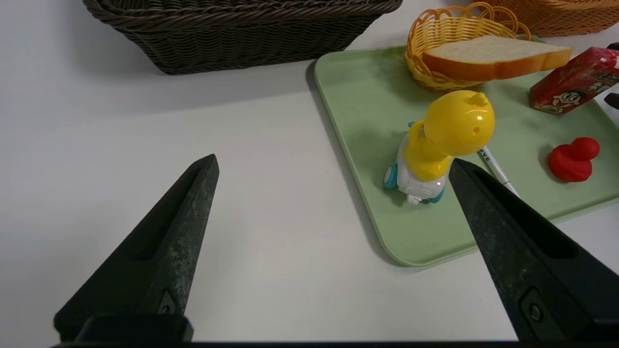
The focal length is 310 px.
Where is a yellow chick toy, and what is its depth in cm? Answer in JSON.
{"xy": [448, 136], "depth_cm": 24.3}
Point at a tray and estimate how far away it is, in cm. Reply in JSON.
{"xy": [375, 98], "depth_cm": 37.9}
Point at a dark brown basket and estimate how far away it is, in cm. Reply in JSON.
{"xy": [198, 35], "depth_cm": 28.7}
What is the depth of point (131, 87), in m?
0.335
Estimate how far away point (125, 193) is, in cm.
28.3
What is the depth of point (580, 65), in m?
0.351
